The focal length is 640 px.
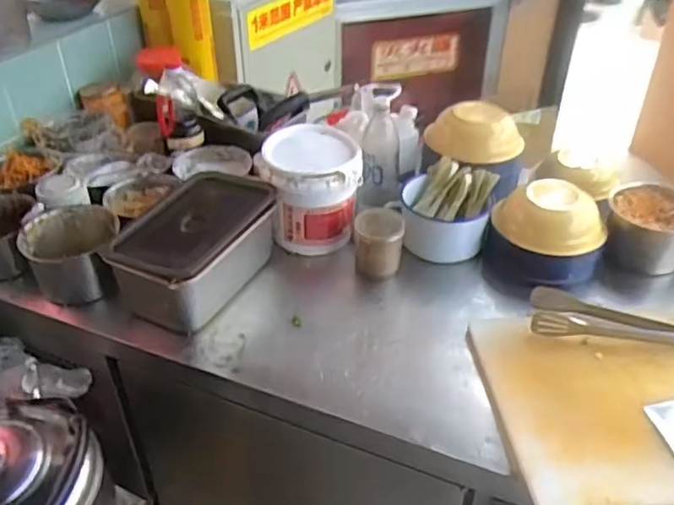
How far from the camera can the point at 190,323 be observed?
96.1cm

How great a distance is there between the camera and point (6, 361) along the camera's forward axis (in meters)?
1.054

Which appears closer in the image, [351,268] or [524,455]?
[524,455]

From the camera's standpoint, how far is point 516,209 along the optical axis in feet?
3.592

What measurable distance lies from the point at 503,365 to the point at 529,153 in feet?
5.700

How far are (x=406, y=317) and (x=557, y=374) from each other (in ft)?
0.797

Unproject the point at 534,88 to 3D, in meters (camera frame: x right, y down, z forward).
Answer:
(0.727, -0.606, 2.360)

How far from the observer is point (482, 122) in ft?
4.005

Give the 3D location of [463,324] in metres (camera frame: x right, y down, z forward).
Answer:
(0.196, 0.112, 0.994)

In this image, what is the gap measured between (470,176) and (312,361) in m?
0.466

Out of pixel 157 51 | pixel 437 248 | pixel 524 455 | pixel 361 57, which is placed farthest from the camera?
pixel 361 57

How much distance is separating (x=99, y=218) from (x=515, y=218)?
71.1 centimetres

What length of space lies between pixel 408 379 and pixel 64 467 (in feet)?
1.511

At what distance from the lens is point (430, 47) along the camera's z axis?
220.2 cm

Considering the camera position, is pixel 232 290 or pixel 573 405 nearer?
pixel 573 405

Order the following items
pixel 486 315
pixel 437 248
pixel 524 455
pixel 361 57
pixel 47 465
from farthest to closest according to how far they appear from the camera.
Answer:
pixel 361 57 > pixel 437 248 > pixel 486 315 > pixel 524 455 > pixel 47 465

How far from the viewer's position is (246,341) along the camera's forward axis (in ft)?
3.193

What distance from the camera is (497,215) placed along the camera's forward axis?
43.55 inches

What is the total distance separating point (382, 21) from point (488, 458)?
1.743 meters

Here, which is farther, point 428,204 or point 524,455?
point 428,204

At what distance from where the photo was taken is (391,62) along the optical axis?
2167 millimetres

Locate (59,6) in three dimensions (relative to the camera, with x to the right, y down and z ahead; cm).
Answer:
(-57.9, -51.4, 133.5)

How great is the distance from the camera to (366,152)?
1122mm
